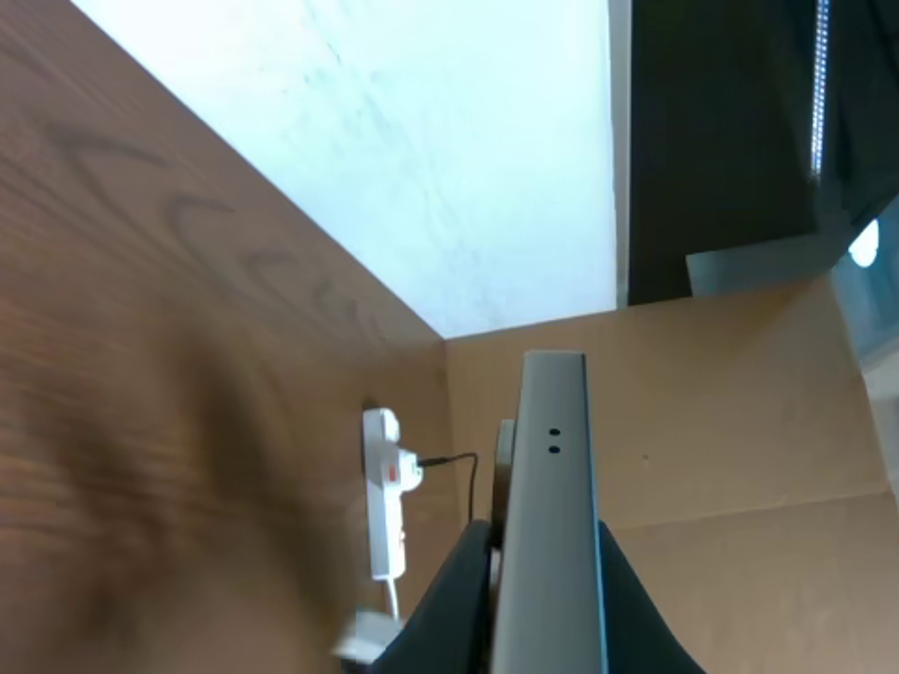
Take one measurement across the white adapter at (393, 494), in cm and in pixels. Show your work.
Actual size ≈ 20.0 cm
Endpoints: (393, 414), (393, 577)
Apparent size = 577 − 414 = 163 px
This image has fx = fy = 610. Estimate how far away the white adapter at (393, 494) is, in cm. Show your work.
Distance from the camera = focal length × actual size / apparent size = 610 × 20.0 / 163 = 74.8 cm
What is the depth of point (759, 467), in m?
1.08
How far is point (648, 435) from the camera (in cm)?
112.6
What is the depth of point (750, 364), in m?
1.12
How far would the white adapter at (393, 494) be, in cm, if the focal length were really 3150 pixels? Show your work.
Distance from the camera = focal length × actual size / apparent size = 3150 × 20.0 / 163 = 386.5 cm
